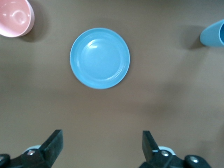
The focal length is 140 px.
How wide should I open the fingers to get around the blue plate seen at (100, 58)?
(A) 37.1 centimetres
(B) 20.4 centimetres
B

